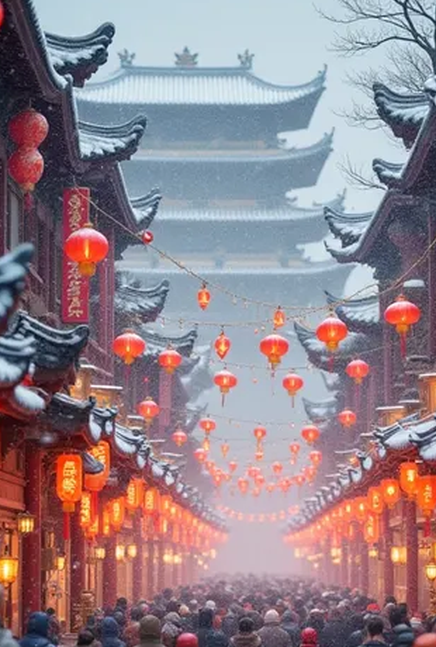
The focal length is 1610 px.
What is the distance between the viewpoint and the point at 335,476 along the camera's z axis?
51.3m

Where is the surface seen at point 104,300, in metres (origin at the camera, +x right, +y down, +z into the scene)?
(-2.28, -0.47, 32.35)

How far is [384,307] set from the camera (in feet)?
119

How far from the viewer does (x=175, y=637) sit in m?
17.5

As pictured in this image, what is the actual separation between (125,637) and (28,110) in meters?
6.94

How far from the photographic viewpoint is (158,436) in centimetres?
4908

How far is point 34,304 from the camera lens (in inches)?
965

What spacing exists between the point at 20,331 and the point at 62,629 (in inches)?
416

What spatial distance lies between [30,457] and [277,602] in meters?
9.35

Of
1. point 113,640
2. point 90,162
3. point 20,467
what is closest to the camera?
point 113,640

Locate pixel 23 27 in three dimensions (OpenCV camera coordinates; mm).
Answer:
(-2266, -3445, 18733)

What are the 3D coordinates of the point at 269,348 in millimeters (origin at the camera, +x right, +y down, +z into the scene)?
(965, 463, 30191)

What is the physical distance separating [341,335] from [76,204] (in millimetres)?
5946

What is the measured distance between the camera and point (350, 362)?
39.4 metres

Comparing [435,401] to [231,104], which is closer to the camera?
[435,401]

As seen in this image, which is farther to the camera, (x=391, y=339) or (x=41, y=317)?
(x=391, y=339)

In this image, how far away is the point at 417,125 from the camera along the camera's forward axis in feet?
88.1

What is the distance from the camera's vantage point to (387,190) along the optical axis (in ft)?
97.9

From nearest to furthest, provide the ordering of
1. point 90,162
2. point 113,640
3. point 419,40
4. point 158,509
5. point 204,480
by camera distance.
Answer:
point 113,640 → point 90,162 → point 419,40 → point 158,509 → point 204,480

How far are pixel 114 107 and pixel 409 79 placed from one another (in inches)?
1672

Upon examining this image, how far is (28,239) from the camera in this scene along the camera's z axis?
80.2 feet

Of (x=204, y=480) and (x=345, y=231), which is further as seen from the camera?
(x=204, y=480)

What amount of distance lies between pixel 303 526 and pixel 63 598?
43311 mm
